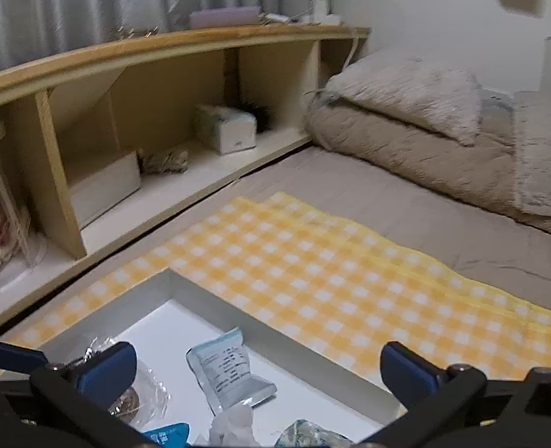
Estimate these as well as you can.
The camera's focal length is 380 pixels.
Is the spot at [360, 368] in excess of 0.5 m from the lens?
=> no
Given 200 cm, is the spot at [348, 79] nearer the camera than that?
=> yes
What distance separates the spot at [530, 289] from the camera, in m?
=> 0.516 m, roughly.
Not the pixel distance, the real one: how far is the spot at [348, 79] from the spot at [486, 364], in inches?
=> About 28.3 in, straight-line.
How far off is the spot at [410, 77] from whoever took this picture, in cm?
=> Roughly 83.2 cm.
